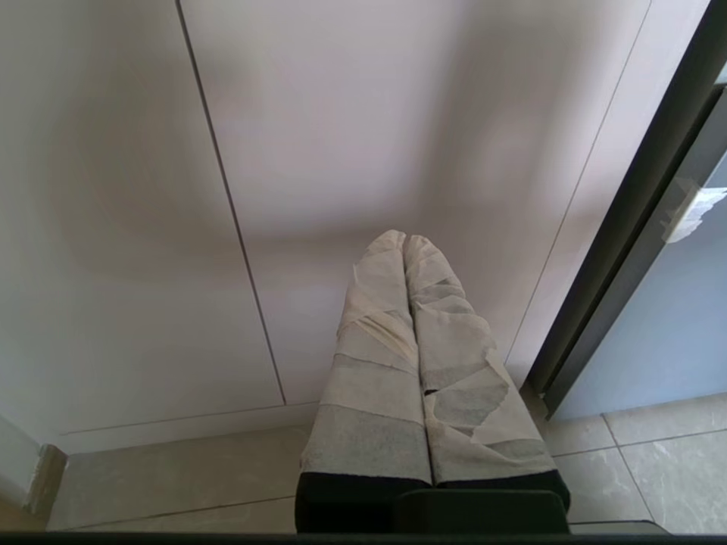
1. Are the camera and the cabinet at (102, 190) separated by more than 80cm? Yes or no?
no
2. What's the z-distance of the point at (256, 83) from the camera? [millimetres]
~499mm
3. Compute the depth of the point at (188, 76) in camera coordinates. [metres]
~0.481m
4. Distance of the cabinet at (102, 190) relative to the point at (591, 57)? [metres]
~0.565m
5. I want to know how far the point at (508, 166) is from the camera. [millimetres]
~646mm
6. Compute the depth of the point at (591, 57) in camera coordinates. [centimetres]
~54.5cm
